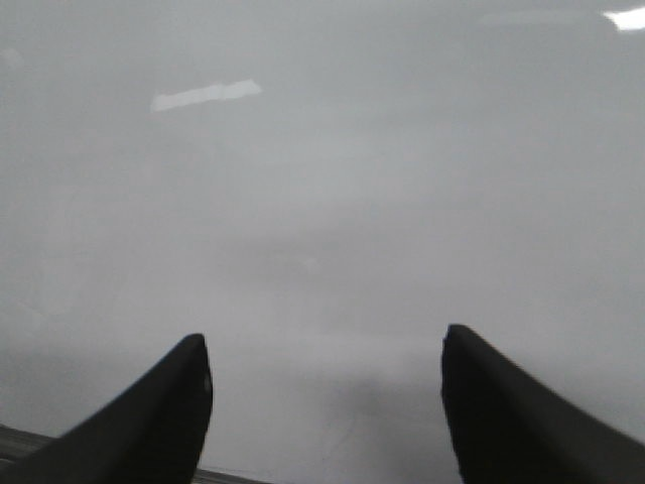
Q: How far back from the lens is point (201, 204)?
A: 24.6 centimeters
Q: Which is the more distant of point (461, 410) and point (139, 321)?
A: Point (139, 321)
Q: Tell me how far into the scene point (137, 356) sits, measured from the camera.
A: 25.8 centimeters
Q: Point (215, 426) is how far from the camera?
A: 25.9 centimeters
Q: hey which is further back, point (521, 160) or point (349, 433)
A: Point (349, 433)
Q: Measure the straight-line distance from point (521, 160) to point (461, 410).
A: 13.2 centimeters
